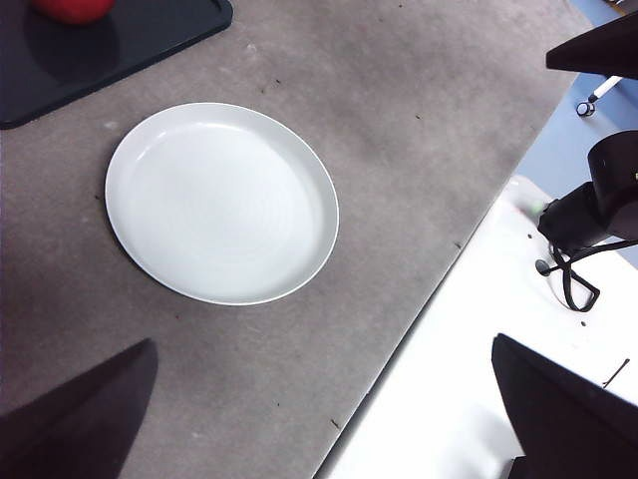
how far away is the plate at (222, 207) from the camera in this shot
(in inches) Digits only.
14.9
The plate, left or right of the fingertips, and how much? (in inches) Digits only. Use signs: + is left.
3.5
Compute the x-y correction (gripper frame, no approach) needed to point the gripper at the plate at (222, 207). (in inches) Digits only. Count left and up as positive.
[3.5, -1.4]
